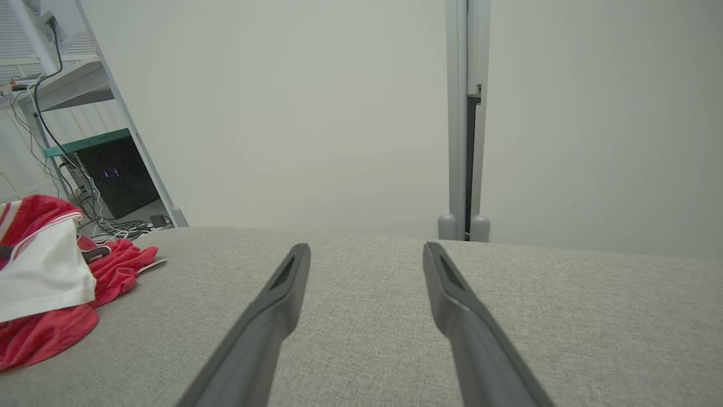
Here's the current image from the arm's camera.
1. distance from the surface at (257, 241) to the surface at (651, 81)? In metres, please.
About 0.645 metres
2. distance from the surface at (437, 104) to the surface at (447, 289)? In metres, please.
About 0.542 metres
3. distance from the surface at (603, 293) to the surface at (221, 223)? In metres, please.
About 1.017 metres
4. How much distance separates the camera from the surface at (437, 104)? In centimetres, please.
About 54.2 centimetres
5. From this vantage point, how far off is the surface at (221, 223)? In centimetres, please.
About 96.8 centimetres
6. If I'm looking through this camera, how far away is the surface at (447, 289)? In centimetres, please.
About 8.1 centimetres
